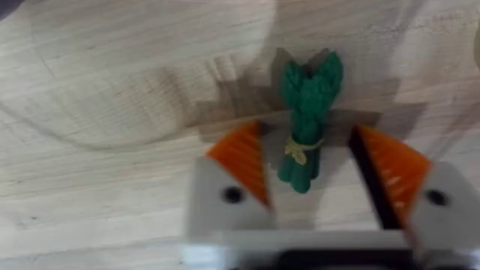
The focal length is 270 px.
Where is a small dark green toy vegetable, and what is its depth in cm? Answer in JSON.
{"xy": [307, 128], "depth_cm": 16.6}
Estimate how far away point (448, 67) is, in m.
0.16
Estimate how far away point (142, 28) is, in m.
0.15
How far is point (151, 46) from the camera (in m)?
0.16
